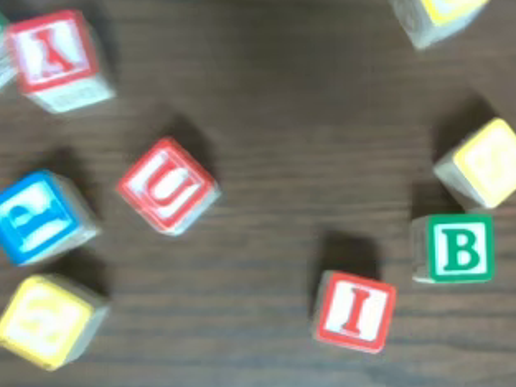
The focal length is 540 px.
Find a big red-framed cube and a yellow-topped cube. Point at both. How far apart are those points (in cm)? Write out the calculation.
Big red-framed cube: pixel (51, 40), depth ≈ 22.1 cm
Yellow-topped cube: pixel (488, 167), depth ≈ 23.9 cm
Difference across the image ≈ 19.3 cm
Depth difference = 23.9 - 22.1 = 1.8 cm
Distance = √(difference across the image² + depth difference²) = √(19.3² + 1.8²) = 19.4 cm
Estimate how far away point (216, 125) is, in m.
0.258
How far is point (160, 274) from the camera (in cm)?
25.7
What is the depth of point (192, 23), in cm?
25.7
